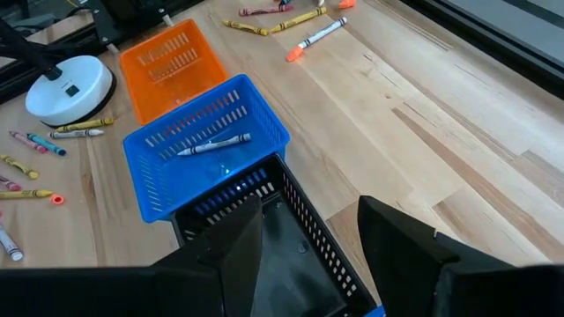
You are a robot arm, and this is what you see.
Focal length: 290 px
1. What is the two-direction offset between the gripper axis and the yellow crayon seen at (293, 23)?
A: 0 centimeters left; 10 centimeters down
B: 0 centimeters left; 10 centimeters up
B: 0 centimeters left; 10 centimeters up
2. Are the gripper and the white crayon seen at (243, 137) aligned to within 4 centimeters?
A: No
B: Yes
A: No
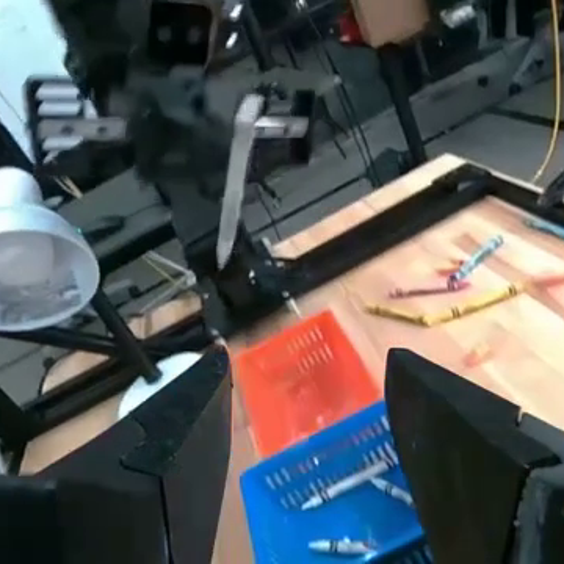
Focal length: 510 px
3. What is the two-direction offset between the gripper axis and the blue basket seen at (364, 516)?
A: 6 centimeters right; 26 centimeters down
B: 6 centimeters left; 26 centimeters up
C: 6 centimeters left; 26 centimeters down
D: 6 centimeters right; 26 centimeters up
A: 6 centimeters right; 26 centimeters down
